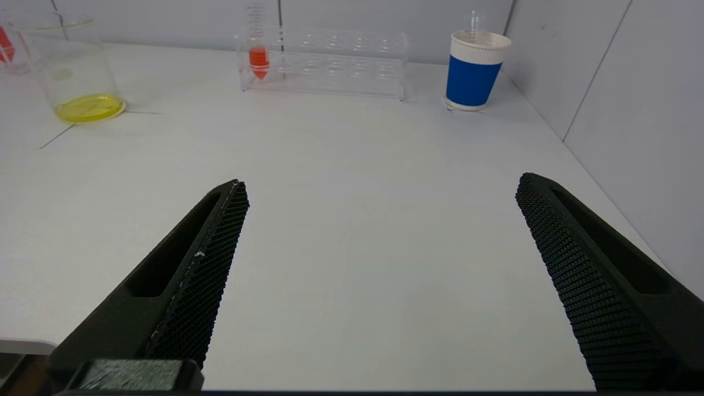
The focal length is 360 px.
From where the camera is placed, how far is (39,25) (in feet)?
1.29

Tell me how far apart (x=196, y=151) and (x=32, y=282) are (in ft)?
0.61

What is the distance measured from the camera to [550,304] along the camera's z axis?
0.843ft

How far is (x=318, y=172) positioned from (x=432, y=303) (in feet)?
0.59

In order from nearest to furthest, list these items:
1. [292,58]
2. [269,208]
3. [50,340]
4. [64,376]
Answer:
[64,376] → [50,340] → [269,208] → [292,58]

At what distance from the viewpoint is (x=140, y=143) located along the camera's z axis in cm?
39.4

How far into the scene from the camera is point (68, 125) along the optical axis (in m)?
0.42

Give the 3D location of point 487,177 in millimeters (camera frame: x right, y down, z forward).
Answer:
(140, -27, 378)

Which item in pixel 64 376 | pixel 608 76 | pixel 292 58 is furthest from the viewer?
pixel 292 58

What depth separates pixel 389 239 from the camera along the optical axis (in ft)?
0.98

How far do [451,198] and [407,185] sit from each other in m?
0.04

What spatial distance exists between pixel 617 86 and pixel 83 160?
550mm

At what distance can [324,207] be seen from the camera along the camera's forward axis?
32.7cm

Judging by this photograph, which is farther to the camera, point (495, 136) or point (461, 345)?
point (495, 136)

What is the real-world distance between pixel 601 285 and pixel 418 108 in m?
0.45

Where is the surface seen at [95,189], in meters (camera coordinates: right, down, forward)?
(-0.241, -0.012, 0.330)

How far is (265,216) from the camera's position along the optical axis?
0.31m

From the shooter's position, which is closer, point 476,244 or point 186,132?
point 476,244

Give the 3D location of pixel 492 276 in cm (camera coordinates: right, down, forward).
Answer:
(10.6, 5.7, 27.4)

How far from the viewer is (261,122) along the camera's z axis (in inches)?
17.50

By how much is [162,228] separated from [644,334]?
31.2 cm

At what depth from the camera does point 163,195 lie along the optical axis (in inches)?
12.90

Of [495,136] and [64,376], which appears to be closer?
[64,376]
